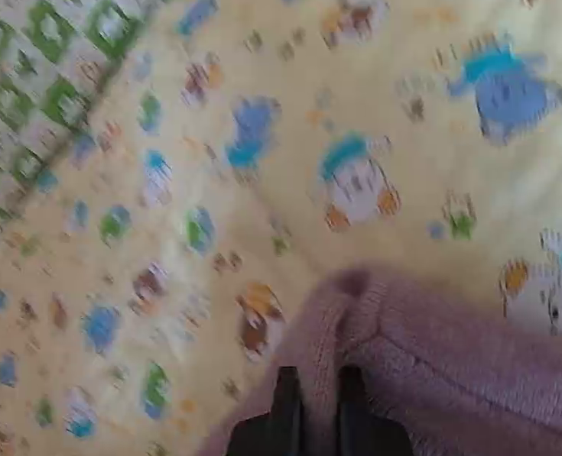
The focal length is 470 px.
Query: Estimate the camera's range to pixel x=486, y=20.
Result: Maybe 14.6 cm.
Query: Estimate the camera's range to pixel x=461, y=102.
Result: Maybe 14.7 cm.
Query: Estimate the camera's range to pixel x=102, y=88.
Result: Maybe 34.6 cm.
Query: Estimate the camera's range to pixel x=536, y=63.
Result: Maybe 13.1 cm.
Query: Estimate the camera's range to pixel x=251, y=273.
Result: Maybe 19.1 cm.
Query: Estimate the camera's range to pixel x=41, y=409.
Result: Maybe 25.8 cm.
